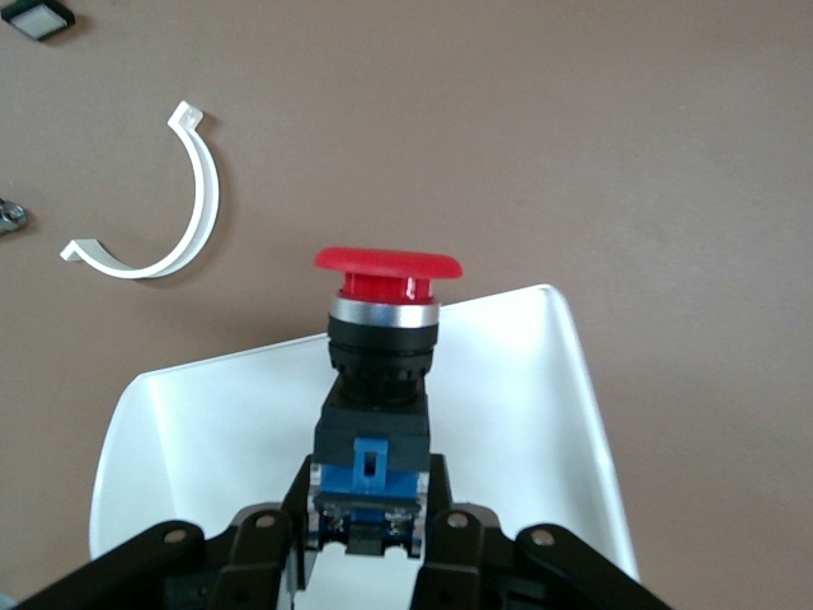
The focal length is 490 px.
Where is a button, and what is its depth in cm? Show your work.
Location: (385, 272)
Edges: (386, 302), (389, 250)
Size in pixels = √((389 − 386)² + (302 − 250)²) = 52 px
Physical size ≈ 1.3 cm
Depth = focal length × physical size ÷ size in pixels = 490 × 1.3 ÷ 52 = 12.2 cm
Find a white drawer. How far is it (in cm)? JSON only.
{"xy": [532, 369], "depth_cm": 27.6}
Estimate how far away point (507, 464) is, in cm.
28.1
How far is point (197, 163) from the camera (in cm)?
41.8
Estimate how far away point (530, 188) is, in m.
0.39
